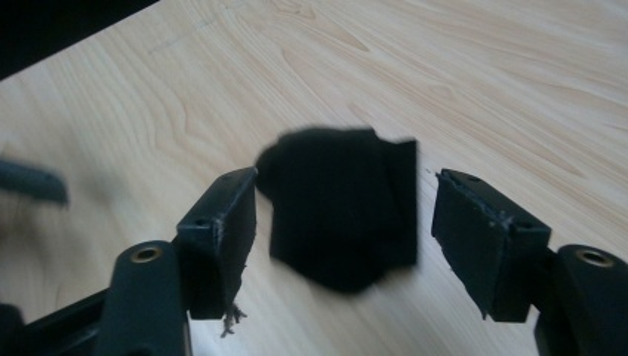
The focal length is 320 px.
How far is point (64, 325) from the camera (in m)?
0.063
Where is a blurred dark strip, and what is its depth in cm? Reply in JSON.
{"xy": [28, 181], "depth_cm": 17.6}
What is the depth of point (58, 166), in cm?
24.8
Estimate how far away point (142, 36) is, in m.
0.328
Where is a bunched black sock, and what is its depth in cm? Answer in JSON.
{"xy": [341, 203], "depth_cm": 17.3}
